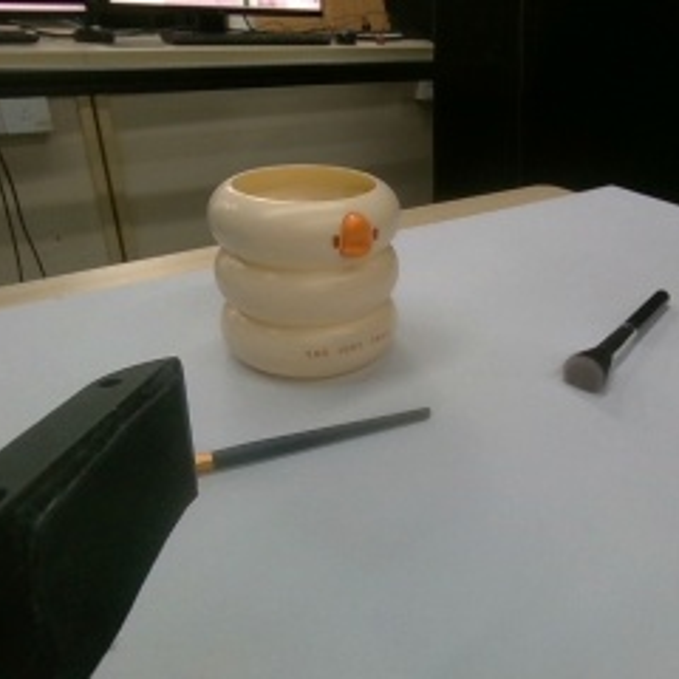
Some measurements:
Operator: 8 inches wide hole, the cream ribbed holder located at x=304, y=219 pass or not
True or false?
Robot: true
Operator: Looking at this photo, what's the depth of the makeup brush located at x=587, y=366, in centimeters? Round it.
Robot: 34 centimeters
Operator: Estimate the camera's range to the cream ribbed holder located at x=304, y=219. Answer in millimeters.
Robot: 294 millimeters
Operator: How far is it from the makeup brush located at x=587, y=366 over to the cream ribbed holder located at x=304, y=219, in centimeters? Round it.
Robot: 17 centimeters
